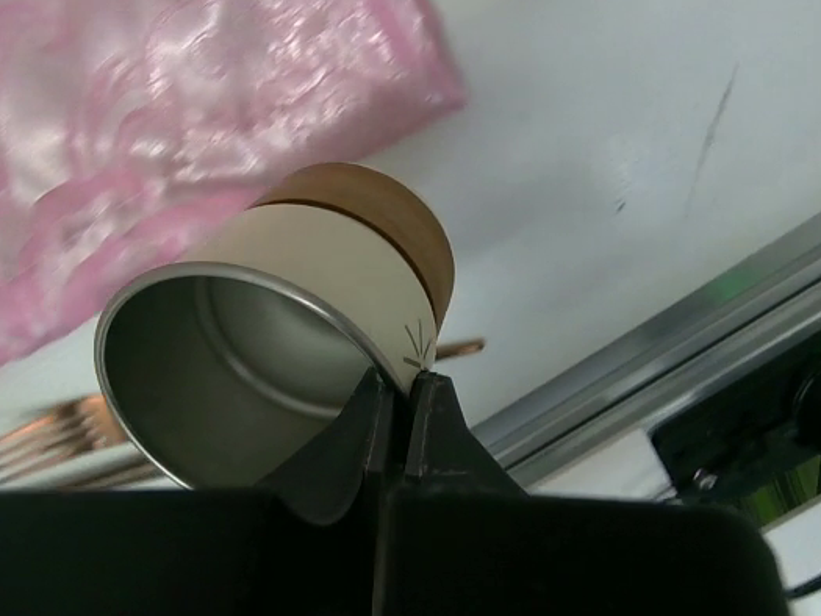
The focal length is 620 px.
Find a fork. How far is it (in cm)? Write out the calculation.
Position in the image: (78, 427)
Edge pixels: (42, 416), (58, 464)
Size in pixels = √((58 − 42)² + (464 − 416)²) = 51 px
Real size ≈ 2.3 cm
Distance from the camera = focal length × real size ÷ size in pixels = 620 × 2.3 ÷ 51 = 28.0 cm
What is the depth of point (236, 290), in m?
0.169
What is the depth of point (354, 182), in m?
0.165
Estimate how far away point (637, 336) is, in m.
0.302
